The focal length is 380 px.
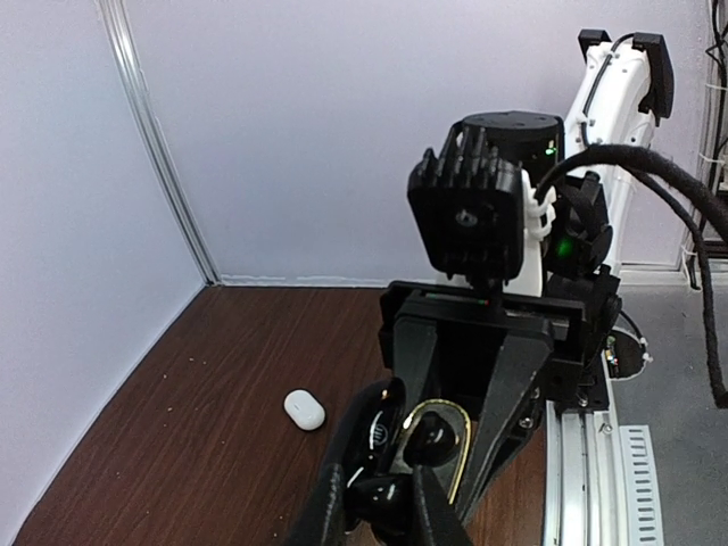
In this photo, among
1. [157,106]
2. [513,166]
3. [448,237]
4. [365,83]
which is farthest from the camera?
[157,106]

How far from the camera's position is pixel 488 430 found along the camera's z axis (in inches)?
5.01

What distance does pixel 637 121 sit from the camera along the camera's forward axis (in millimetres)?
315

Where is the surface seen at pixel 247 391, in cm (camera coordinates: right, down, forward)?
(-19.0, 16.0, 54.0)

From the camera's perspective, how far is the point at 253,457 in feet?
1.447

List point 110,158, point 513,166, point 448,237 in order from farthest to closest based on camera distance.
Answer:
point 110,158 → point 448,237 → point 513,166

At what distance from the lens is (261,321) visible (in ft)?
2.217

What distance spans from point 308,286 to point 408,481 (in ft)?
2.209

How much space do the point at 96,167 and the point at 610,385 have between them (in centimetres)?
91.2

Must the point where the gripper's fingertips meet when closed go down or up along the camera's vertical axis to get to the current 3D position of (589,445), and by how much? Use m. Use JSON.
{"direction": "down", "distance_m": 0.127}

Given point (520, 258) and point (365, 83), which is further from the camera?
point (365, 83)

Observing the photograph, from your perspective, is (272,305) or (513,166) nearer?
(513,166)

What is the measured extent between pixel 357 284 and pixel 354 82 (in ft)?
1.182

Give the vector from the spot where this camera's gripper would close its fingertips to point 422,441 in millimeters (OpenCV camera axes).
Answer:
(14, -3, 22)

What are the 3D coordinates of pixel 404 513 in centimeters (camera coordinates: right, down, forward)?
(0.6, 4.7, 6.9)

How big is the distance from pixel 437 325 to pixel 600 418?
0.352 m

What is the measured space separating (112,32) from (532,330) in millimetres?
890

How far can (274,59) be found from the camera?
1.789 feet

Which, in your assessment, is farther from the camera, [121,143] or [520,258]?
[121,143]

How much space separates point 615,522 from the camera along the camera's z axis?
278mm

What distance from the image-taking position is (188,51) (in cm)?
56.4

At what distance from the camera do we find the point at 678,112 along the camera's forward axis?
0.407m

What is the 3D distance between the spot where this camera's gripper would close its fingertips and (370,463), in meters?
0.017

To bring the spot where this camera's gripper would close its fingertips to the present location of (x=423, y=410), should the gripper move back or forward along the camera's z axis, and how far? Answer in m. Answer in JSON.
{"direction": "forward", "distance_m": 0.030}

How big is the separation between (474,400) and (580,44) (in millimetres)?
378

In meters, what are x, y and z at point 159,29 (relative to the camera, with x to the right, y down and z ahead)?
(-0.412, -0.492, 0.544)

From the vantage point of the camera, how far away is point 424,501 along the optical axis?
0.243 ft
